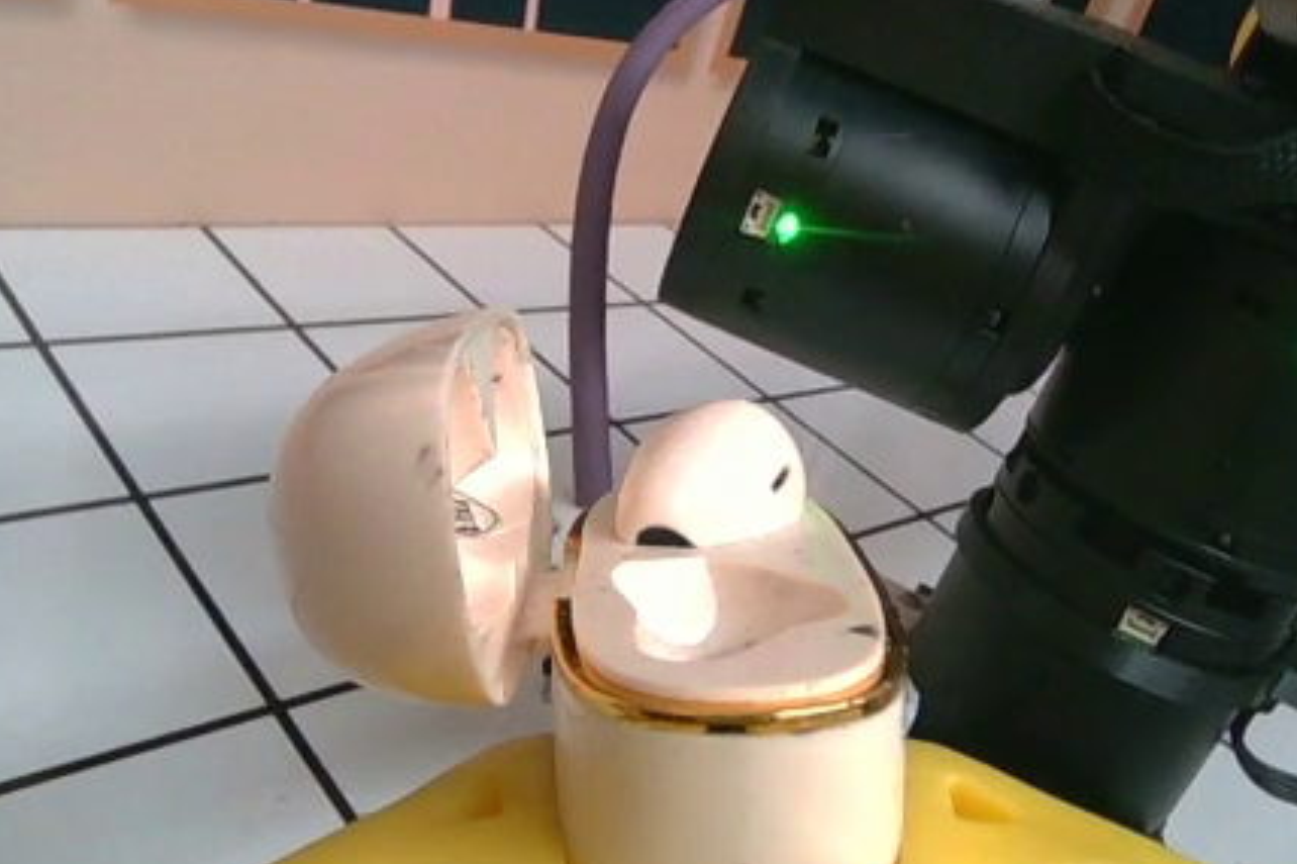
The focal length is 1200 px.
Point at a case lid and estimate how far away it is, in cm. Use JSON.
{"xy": [410, 480], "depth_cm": 7.0}
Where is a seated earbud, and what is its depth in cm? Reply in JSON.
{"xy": [713, 480], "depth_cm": 8.9}
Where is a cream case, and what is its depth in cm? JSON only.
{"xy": [713, 619], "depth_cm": 7.8}
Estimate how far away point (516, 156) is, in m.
0.67
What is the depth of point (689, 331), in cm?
62.8
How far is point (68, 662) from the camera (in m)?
0.31
